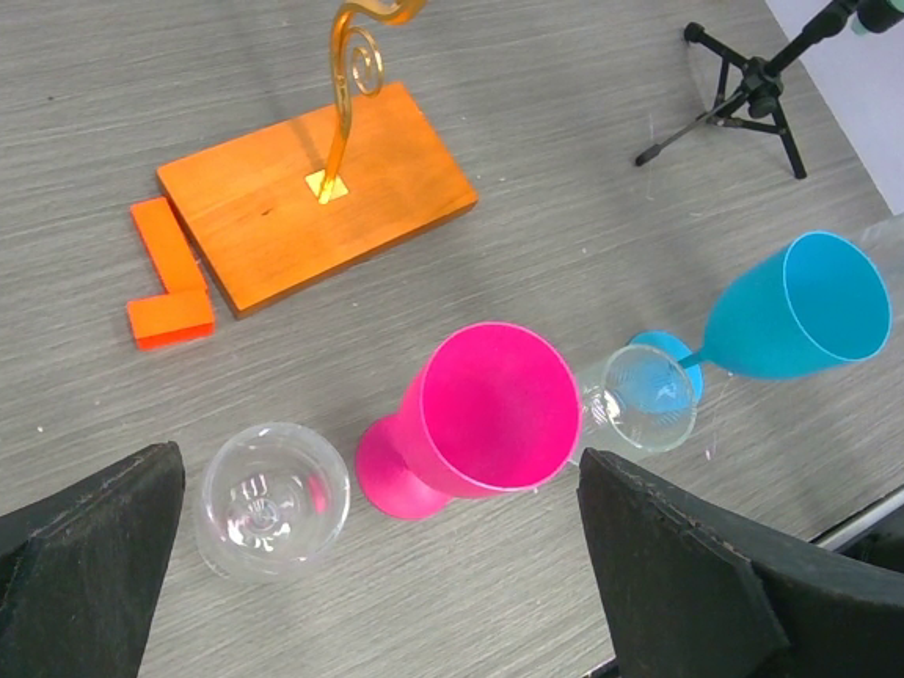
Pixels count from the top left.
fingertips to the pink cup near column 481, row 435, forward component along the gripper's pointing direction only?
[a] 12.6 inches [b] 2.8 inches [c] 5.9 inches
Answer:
[c]
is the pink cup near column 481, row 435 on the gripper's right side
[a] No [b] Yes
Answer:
[b]
